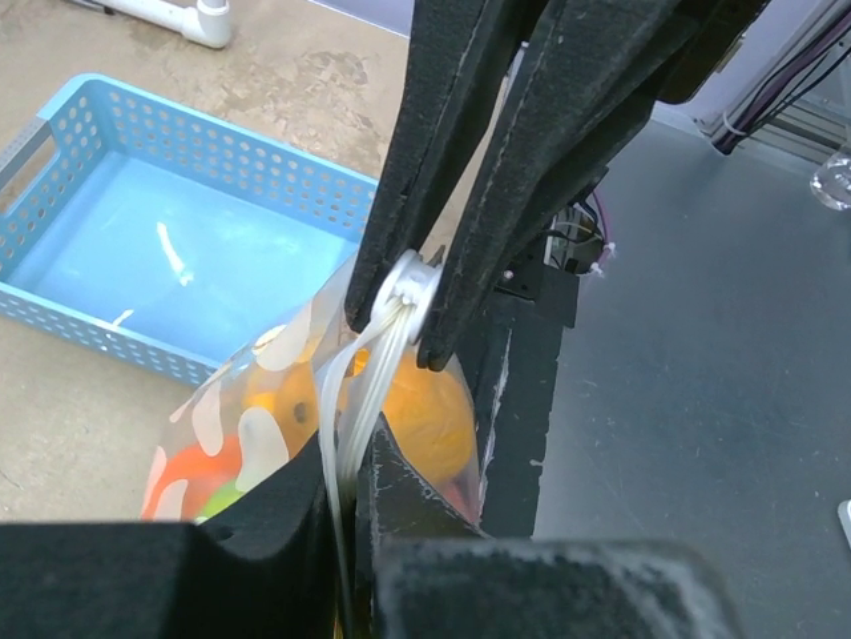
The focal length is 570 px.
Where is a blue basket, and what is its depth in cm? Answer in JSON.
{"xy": [149, 233], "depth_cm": 51.2}
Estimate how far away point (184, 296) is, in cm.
49.1
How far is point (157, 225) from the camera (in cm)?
51.8
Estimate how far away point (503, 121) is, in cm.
8.3
